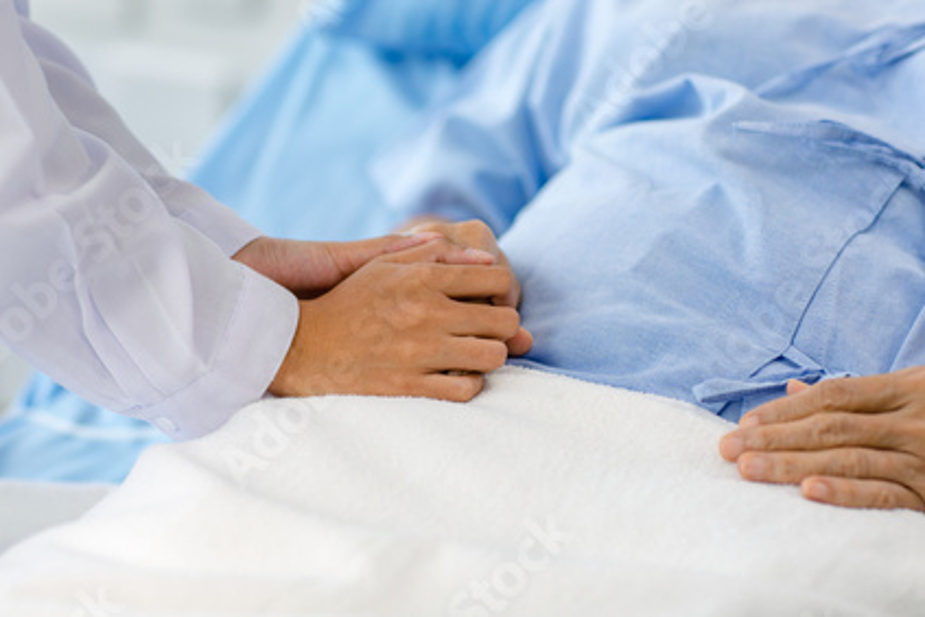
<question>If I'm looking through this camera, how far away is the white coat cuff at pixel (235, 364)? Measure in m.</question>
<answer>0.965m</answer>
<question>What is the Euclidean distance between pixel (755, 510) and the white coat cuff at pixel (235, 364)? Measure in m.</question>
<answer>0.295m</answer>
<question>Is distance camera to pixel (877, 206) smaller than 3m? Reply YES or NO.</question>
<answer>YES</answer>
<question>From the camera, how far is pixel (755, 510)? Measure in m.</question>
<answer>0.859m</answer>
